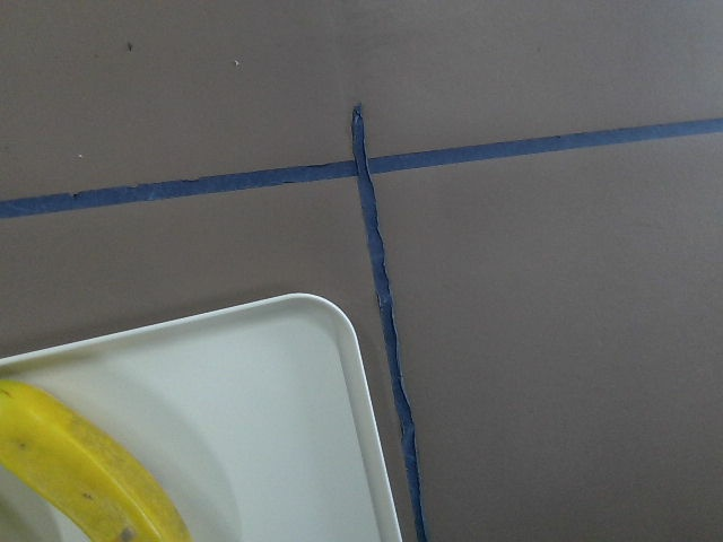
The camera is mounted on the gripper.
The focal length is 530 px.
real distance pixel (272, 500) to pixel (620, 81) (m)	0.360
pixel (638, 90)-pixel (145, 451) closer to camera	pixel (145, 451)
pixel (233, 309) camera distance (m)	0.297
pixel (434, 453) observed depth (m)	0.326
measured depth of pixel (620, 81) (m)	0.368
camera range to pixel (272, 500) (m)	0.304
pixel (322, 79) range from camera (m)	0.326
